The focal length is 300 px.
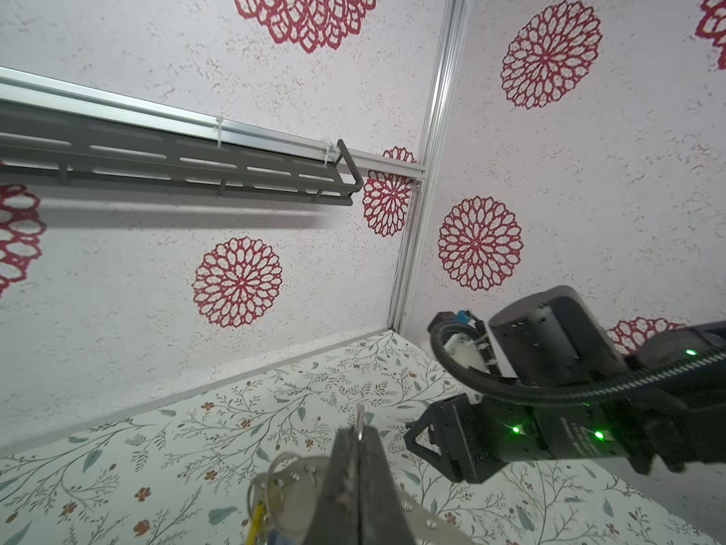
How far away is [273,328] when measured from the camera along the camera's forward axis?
65.4cm

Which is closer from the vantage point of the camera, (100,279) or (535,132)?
(100,279)

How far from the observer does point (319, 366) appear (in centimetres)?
65.5

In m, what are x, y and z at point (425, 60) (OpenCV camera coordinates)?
(0.144, -0.461, 0.707)

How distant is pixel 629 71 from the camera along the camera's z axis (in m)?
0.513

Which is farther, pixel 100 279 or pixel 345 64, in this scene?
pixel 345 64

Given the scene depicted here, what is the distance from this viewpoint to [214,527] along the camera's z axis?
1.136 feet

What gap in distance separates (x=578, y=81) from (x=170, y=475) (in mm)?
875

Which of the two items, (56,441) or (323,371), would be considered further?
(323,371)

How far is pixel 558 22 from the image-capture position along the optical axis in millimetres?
575

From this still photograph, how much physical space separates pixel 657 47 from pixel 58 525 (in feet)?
3.269

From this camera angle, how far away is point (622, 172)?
0.532 m

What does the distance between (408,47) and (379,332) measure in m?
0.658

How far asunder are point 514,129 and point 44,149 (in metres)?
0.740

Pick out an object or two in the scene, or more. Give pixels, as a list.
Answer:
- keyring [293,473]

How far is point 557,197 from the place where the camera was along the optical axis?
1.986ft

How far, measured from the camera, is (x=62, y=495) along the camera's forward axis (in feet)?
1.134

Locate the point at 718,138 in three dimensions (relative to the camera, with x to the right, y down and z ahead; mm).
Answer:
(516, -181, 455)
